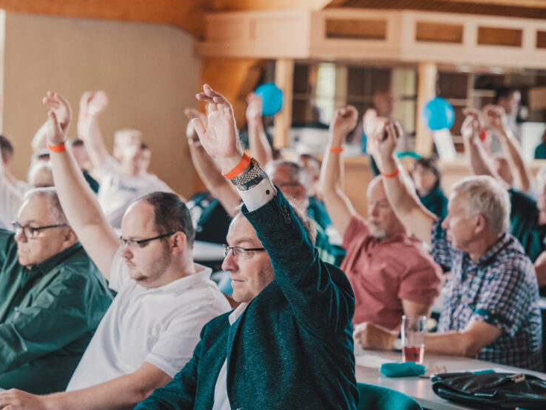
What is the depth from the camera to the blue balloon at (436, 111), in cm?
824.2
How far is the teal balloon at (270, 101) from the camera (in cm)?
885.9
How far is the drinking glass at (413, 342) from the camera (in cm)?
334.8
